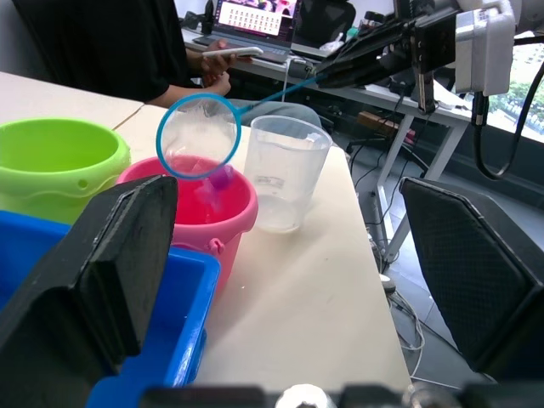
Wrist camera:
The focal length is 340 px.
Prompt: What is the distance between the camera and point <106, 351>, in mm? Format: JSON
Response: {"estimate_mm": 64}

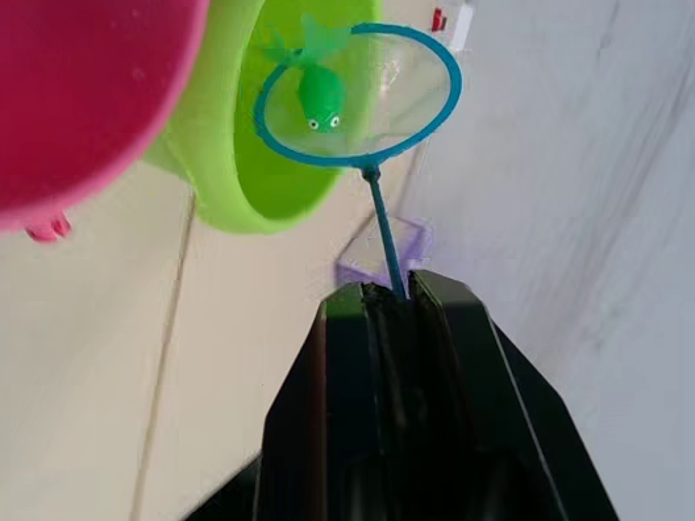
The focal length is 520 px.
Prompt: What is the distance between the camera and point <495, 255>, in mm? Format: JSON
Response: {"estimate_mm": 671}

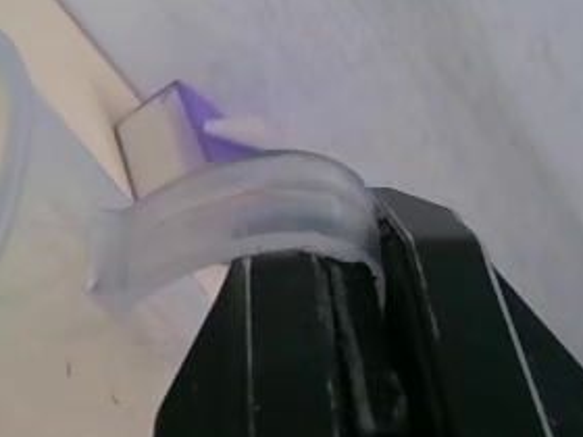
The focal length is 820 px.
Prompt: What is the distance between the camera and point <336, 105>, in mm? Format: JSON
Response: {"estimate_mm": 710}

